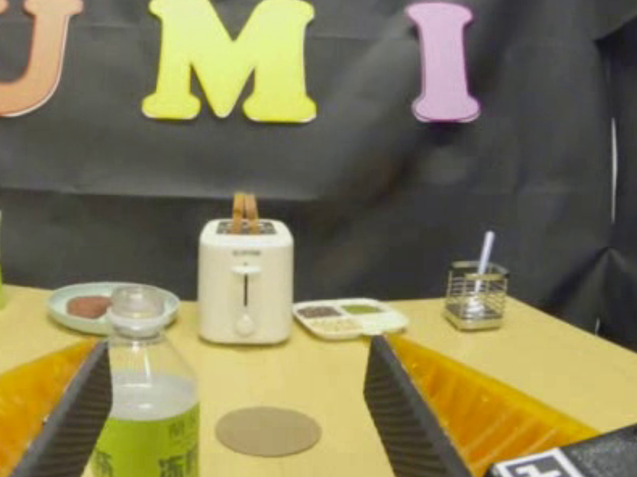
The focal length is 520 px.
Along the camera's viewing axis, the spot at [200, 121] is 91.8 centimeters out.
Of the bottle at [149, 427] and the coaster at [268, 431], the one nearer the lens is the bottle.
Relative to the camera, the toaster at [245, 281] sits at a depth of 64.5 centimeters.
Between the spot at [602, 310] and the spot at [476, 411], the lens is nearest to the spot at [476, 411].
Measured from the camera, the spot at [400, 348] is 15.0 centimeters away.
